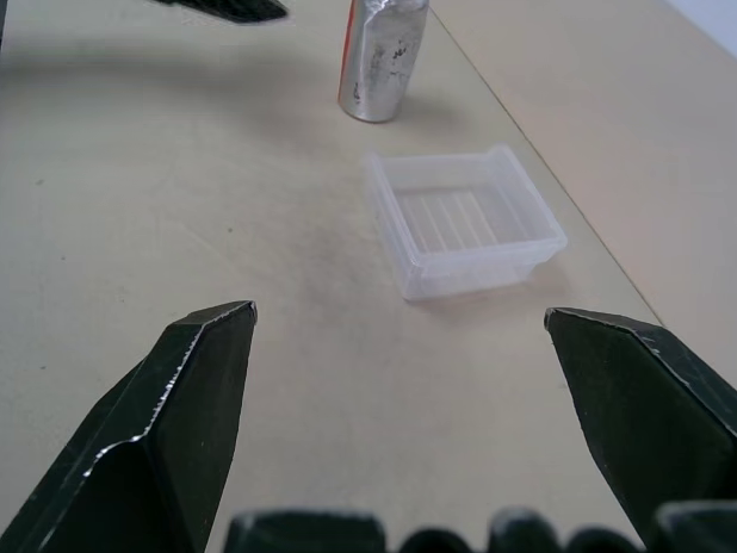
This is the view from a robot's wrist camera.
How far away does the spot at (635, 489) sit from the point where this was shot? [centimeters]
7.4 cm
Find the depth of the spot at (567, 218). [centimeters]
36.0 cm
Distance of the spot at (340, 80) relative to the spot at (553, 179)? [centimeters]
19.1 cm
